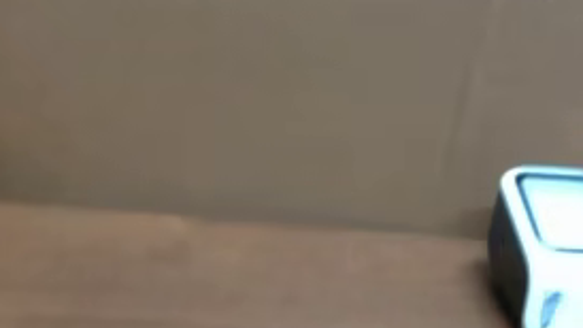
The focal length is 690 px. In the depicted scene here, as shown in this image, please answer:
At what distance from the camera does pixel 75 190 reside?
0.63 metres

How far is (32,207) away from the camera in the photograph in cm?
61.8

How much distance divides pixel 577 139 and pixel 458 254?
140mm

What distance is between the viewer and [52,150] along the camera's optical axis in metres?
0.62

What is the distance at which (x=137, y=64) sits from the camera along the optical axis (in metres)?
0.59

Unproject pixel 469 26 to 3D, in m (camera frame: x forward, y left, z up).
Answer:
(0.585, -0.141, 0.110)

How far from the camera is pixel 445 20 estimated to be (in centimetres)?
58.3

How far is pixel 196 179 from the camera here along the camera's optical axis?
62.9 cm

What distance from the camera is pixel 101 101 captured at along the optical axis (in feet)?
1.97

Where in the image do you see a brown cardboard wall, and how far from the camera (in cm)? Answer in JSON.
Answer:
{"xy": [215, 3], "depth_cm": 57.4}

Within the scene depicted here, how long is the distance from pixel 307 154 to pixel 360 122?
0.05 metres

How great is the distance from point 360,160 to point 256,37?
0.14 meters

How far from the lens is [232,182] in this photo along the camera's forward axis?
63.1 centimetres

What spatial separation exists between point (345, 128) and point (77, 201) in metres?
0.26

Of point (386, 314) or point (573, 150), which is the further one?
point (573, 150)

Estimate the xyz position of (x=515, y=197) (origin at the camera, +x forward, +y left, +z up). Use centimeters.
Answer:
(53.7, -16.6, -2.6)

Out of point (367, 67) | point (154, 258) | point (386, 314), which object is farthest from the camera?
point (367, 67)

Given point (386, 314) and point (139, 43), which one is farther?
point (139, 43)
